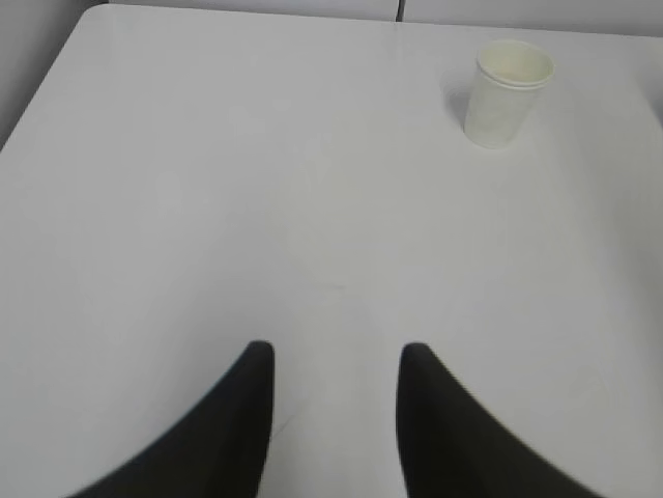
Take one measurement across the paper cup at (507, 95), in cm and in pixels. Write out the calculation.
Physical size ≈ 6.2 cm
Edge pixels: (476, 76), (529, 109)
Size in pixels = √((529 - 476)² + (109 - 76)²) = 62 px
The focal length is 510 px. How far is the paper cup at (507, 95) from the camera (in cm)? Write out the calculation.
Depth = focal length × physical size / size in pixels = 510 × 6.2 / 62 = 51.0 cm
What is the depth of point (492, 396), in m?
0.353
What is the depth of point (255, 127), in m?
0.523
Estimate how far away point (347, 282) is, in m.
0.407
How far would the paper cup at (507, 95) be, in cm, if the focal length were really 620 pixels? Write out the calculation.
Depth = focal length × physical size / size in pixels = 620 × 6.2 / 62 = 62.0 cm
